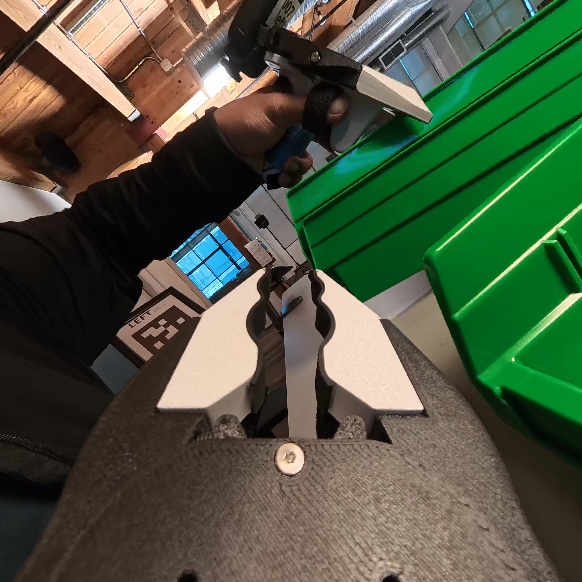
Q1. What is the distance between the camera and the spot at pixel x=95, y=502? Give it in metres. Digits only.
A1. 0.047

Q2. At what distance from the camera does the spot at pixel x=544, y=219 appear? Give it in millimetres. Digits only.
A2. 94

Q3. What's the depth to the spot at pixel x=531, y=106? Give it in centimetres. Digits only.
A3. 16.8

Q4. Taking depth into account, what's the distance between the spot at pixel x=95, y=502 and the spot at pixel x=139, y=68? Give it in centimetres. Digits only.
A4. 389.7

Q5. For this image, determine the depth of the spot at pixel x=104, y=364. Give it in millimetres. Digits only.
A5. 641

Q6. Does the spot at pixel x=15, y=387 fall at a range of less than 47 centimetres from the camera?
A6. yes

